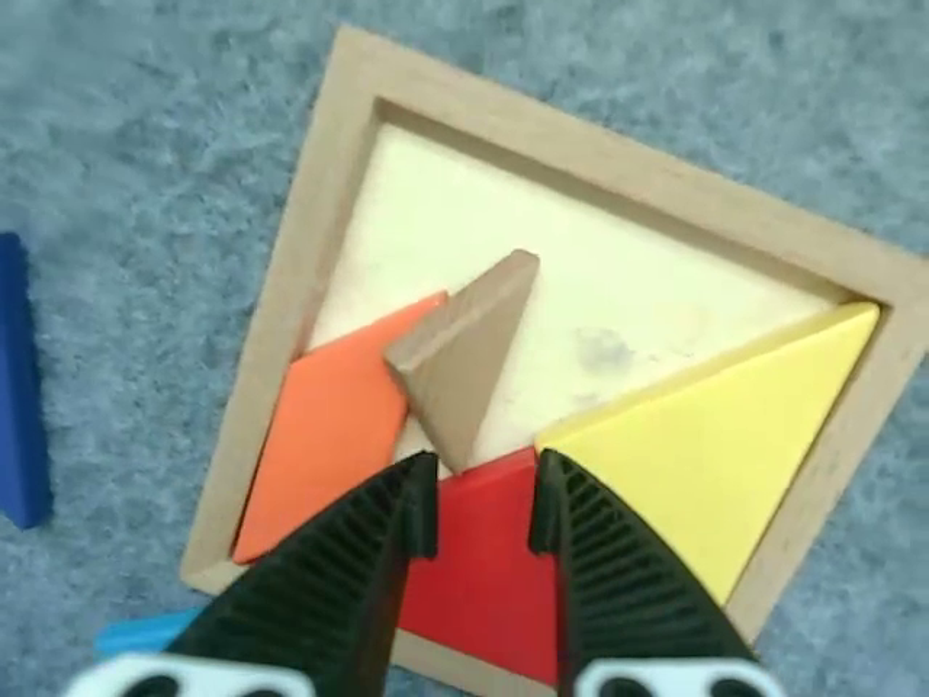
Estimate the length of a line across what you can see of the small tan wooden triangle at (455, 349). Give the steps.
Real size ≈ 2.0 cm
Opposite edges: (407, 332), (503, 366)
Size in the image = √((503 - 407)² + (366 - 332)²) = 102 px
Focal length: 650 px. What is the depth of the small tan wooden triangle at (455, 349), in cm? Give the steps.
Depth = focal length × real size / size in the image = 650 × 2.0 / 102 = 12.7 cm
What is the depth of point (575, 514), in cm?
10.6
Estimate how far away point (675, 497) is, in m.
0.130
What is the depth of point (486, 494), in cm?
13.3
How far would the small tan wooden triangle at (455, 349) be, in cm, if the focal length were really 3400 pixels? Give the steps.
Depth = focal length × real size / size in the image = 3400 × 2.0 / 102 = 66.7 cm
